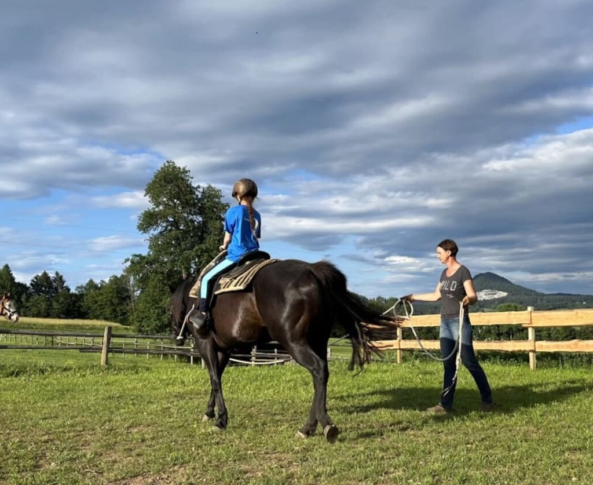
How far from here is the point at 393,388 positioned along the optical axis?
998cm

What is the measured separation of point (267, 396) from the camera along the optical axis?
9294mm

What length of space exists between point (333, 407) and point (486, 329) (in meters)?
19.9

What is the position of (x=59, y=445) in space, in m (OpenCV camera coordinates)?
(-2.50, 2.15, 5.76)

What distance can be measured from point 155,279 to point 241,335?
3453 centimetres

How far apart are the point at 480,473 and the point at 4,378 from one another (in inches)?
446

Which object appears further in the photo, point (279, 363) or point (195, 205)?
point (195, 205)

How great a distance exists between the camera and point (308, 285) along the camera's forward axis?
20.1ft

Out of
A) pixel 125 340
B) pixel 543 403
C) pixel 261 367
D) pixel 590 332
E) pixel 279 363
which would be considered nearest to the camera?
pixel 543 403

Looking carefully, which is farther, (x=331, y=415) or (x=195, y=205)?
(x=195, y=205)

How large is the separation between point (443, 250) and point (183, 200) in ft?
123

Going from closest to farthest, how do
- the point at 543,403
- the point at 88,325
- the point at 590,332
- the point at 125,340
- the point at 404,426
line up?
the point at 404,426 → the point at 543,403 → the point at 590,332 → the point at 125,340 → the point at 88,325

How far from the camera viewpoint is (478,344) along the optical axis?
1288 cm

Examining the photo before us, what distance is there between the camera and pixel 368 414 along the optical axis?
24.2ft

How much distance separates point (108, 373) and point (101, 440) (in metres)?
8.22

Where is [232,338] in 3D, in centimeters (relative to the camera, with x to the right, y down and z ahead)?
(-79, 118, 683)

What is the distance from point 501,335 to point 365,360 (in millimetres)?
23861

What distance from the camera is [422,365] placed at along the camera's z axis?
45.7 feet

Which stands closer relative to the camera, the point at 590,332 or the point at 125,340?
the point at 590,332

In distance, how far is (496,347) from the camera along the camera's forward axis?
12745 mm

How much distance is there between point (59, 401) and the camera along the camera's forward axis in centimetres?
898

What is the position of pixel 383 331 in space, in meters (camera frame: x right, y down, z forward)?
(1.08, 1.10, 6.92)

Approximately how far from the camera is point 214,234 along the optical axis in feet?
140
